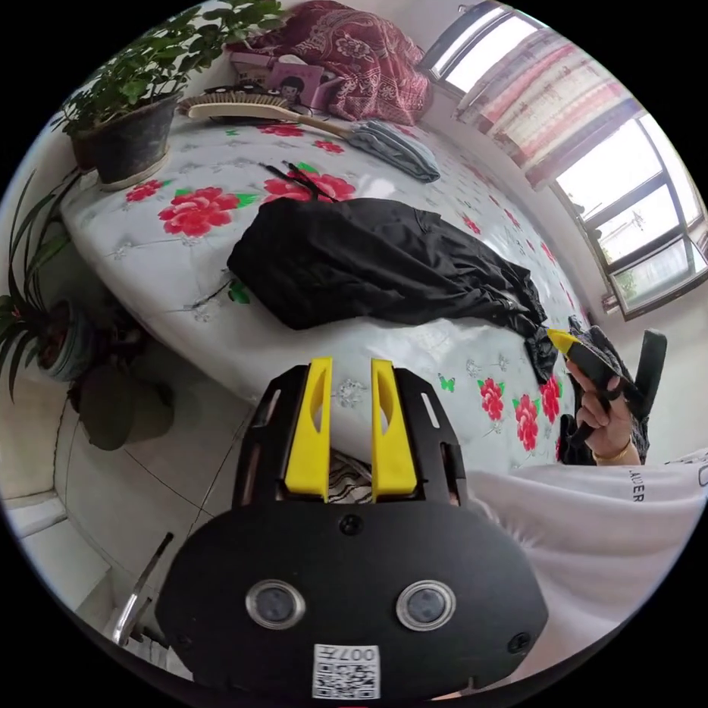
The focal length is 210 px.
point 440,228 distance from viewpoint:
14.8 inches
point 339,437 distance to camera:
8.8 inches
depth at point 280,416:
3.2 inches
